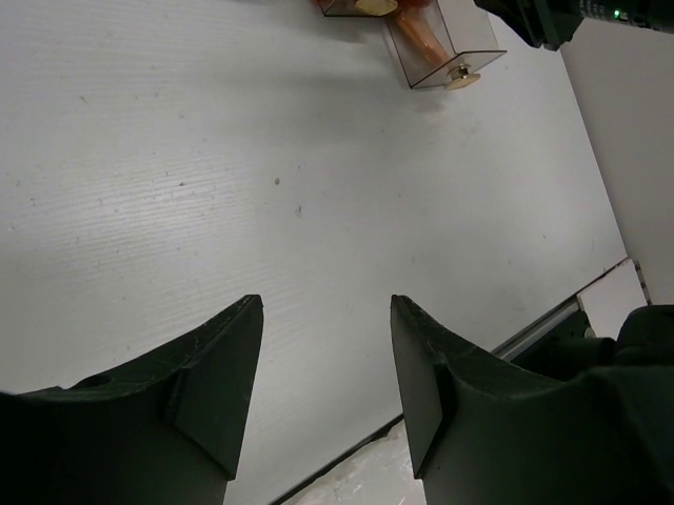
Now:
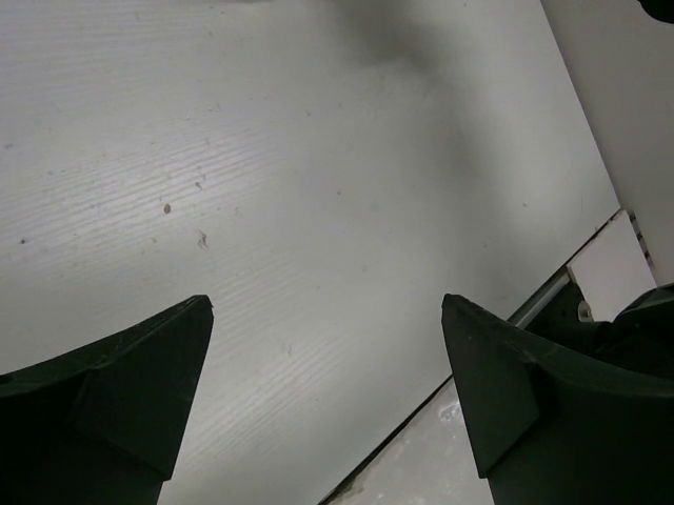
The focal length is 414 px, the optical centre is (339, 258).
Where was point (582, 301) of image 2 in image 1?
[589, 327]
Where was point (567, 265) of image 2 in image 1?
[577, 295]
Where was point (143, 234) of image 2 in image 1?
[262, 198]
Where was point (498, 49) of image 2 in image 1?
[530, 108]
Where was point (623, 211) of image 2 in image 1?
[630, 260]
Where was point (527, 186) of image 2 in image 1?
[547, 222]
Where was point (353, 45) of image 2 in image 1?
[419, 88]
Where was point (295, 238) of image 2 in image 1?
[365, 225]
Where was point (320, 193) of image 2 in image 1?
[386, 194]
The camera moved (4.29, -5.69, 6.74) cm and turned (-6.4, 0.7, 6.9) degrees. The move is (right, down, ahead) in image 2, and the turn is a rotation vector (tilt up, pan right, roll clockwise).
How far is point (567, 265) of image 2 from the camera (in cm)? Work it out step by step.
Match in image 1: (577, 295)
Lens distortion: small
With the camera's turn undone = (577, 295) rotated by (6.4, -0.7, -6.9) degrees = (570, 220)
Disparity in y = 220 - 265 = -45 px
Pixels from centre = 220 - 258 = -38 px
Depth = (focal length × move down - pixels from centre × move ahead) / disparity = (414 × (-5.69) - (-38) × 6.74) / (-45) = (-2355.66 - (-256.12)) / (-45) = -2099.54 / (-45) = 46.7 cm
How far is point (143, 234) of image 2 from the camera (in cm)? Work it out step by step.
Match in image 1: (262, 198)
Lens distortion: small
With the camera's turn undone = (262, 198) rotated by (6.4, -0.7, -6.9) degrees = (245, 160)
Disparity in x = 245 - 143 = 102 px
Pixels from centre = 245 - 339 = -94 px
Depth = (focal length × move right - pixels from centre × move ahead) / disparity = (414 × 4.29 - (-94) × 6.74) / 102 = (1776.06 - (-633.56)) / 102 = 2409.62 / 102 = 23.6 cm
